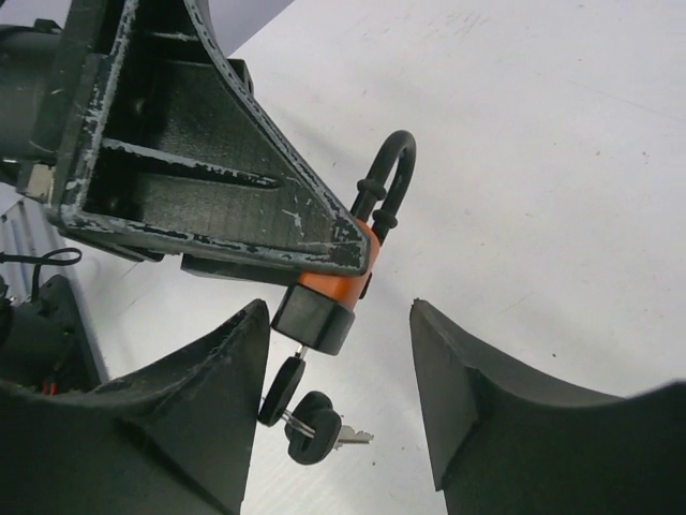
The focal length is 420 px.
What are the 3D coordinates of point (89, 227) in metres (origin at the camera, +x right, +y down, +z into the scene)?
(-0.066, -0.008, 0.107)

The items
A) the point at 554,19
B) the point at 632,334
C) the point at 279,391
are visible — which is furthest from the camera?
the point at 554,19

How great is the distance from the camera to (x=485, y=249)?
28.6 cm

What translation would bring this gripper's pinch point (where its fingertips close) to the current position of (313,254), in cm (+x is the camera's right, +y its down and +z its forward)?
(-0.7, -1.9, -2.9)

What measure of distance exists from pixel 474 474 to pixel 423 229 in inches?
9.61

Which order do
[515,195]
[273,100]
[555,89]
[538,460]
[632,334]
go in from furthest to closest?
[273,100] > [555,89] > [515,195] > [632,334] > [538,460]

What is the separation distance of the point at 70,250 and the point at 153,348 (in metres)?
0.193

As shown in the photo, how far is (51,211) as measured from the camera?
0.347 feet

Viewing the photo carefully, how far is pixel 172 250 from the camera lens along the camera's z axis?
0.120 metres

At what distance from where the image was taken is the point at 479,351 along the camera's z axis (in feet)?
0.318

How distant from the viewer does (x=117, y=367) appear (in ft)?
1.178

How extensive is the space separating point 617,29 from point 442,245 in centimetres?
23.5

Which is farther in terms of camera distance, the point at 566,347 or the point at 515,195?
the point at 515,195

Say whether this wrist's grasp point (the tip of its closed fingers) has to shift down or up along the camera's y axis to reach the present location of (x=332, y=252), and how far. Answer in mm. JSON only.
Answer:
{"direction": "up", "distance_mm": 20}

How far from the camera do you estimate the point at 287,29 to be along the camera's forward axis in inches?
20.96

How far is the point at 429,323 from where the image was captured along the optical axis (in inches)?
4.74

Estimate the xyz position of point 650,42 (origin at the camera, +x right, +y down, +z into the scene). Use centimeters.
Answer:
(23.5, -16.7, 31.8)

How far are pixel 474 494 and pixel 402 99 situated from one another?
1.205 feet

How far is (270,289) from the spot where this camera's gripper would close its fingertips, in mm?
199

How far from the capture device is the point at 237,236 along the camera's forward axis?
12.0cm

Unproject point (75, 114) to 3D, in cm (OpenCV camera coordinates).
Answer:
(-7.2, -3.9, 11.0)

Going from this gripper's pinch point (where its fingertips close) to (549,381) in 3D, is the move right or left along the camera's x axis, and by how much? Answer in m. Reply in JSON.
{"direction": "right", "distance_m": 0.041}

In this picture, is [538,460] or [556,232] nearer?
[538,460]

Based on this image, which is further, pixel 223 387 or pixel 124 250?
pixel 124 250

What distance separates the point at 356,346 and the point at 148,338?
0.194 meters

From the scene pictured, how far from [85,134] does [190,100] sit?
0.105 feet

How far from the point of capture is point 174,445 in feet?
0.217
